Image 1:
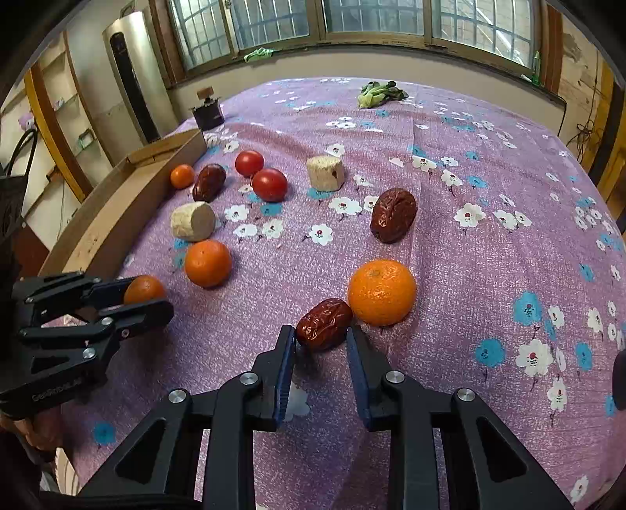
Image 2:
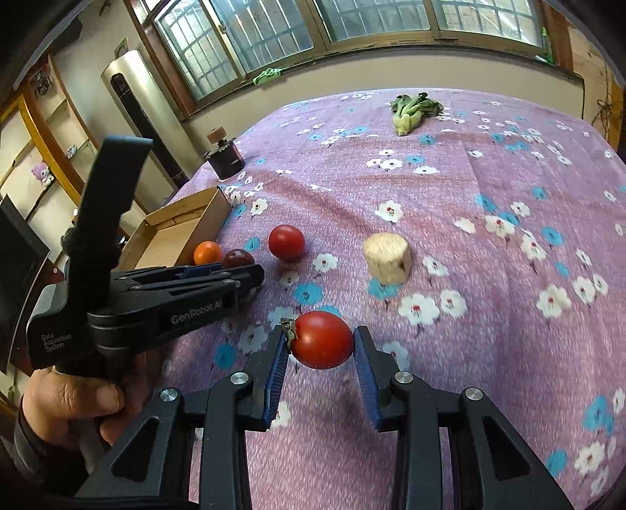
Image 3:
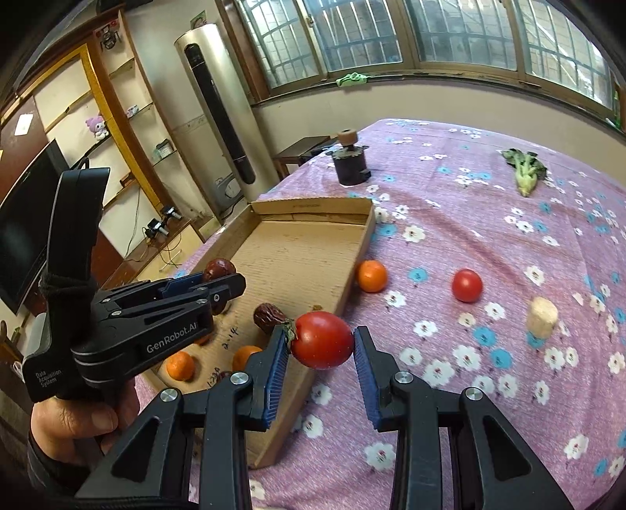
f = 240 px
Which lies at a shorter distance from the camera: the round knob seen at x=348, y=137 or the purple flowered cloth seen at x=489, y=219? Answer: the purple flowered cloth
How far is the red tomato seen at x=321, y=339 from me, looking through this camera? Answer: 11.0 centimeters
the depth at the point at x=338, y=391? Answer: 18.2 centimeters
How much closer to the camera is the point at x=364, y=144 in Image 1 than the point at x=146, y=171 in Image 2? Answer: 135.8 centimeters
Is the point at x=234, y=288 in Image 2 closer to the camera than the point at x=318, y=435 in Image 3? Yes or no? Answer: yes
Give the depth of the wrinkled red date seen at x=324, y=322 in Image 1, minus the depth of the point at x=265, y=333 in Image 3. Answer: -11.8 centimeters
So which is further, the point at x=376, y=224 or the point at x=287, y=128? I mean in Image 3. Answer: the point at x=287, y=128
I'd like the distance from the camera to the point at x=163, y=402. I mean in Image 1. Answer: 5.8 centimeters
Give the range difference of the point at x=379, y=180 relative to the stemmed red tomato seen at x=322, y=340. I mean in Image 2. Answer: 12.7 centimeters
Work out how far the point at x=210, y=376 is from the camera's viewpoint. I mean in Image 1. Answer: 12.2 centimeters
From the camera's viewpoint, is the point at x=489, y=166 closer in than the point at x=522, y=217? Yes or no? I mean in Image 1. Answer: no
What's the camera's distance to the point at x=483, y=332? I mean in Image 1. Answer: 11.7 centimeters
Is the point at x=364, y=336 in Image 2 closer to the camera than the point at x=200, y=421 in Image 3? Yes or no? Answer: no
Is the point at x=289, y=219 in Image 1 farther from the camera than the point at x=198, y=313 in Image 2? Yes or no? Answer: yes
